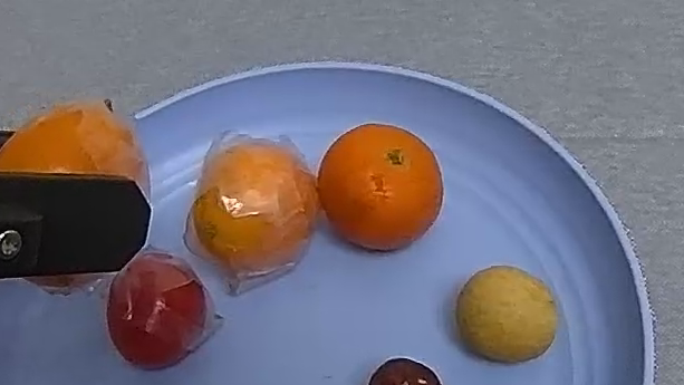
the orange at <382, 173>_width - 3.7 cm
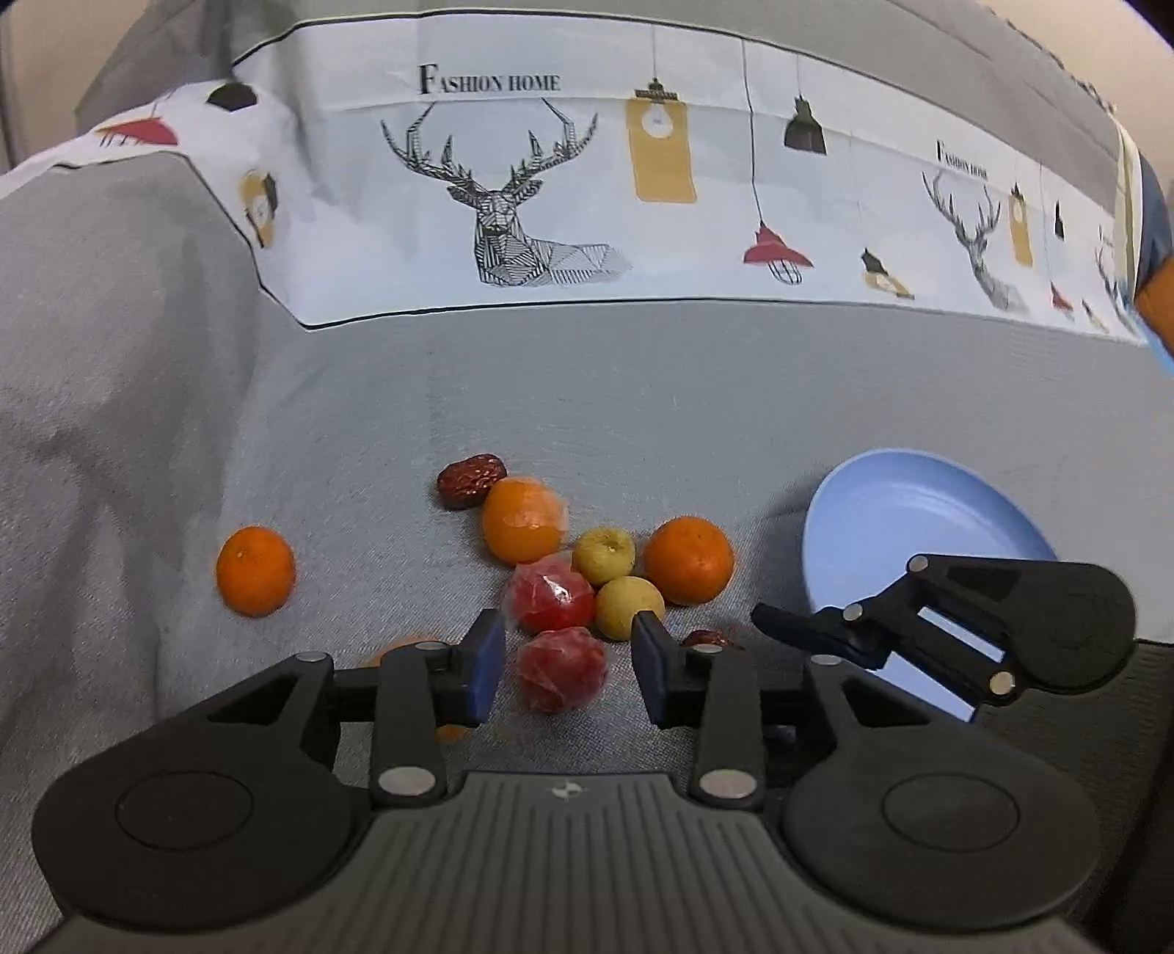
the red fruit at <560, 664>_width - 3.1 cm
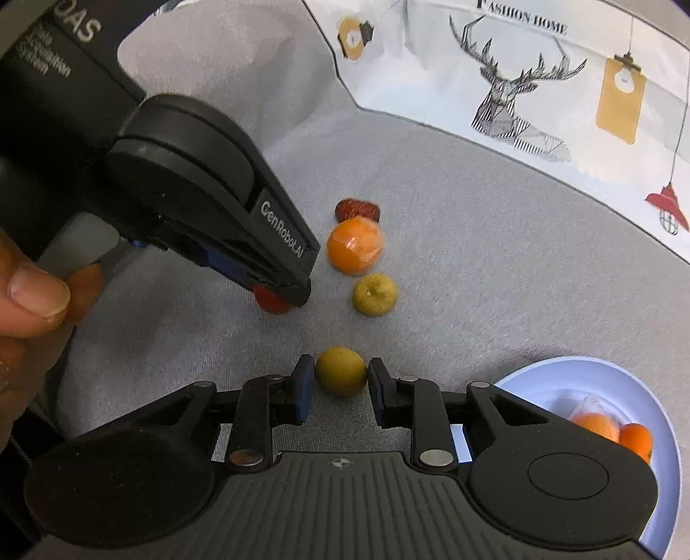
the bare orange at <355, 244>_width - 3.5 cm
